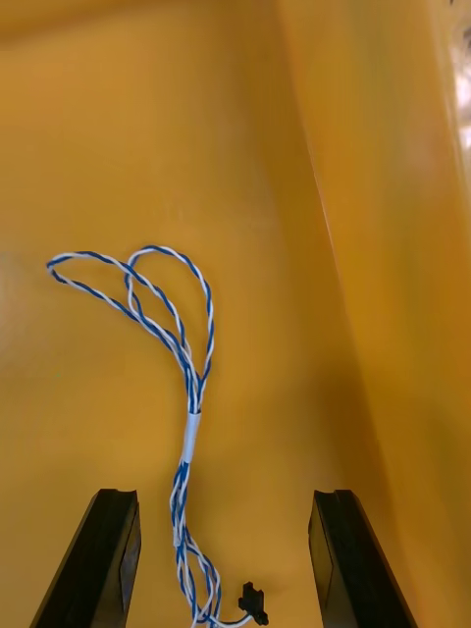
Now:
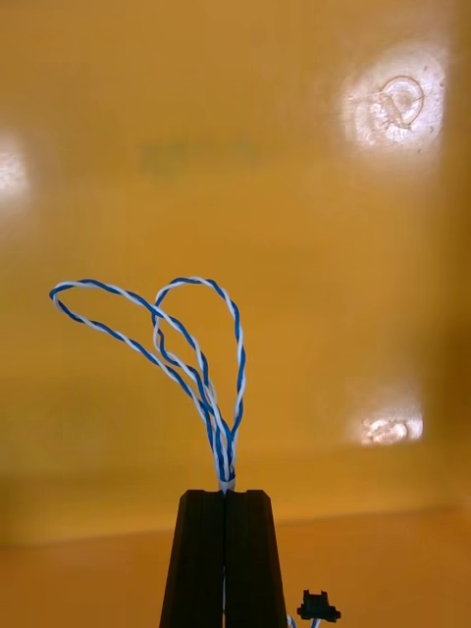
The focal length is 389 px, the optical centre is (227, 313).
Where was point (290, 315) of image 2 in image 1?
[116, 445]
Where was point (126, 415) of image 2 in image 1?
out of view
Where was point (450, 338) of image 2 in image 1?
[327, 432]
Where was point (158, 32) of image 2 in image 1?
out of view
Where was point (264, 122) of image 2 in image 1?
[19, 226]
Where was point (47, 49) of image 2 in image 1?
out of view
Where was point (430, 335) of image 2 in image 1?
[300, 434]
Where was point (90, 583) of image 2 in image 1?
out of view
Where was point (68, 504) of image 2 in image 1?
out of view
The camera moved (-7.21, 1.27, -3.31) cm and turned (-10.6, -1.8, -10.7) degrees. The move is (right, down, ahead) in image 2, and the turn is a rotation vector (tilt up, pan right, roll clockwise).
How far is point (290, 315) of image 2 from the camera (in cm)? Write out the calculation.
Same point in image 1: (116, 445)
Lens distortion: small
Without the rotation = (116, 445) rotated by (10.6, 1.8, 10.7) degrees = (118, 348)
Disparity in x = 118 − 290 = -172 px
Pixels from centre = 118 − 227 = -109 px
Depth = (focal length × move right − pixels from centre × move ahead) / disparity = (389 × (-7.21) − (-109) × (-3.31)) / (-172) = (-2804.69 − 360.79) / (-172) = -3165.48 / (-172) = 18.4 cm
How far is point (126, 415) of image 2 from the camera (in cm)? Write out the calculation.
Same point in image 1: out of view, so can't triangulate
Depth by eye ≈ 20.0 cm
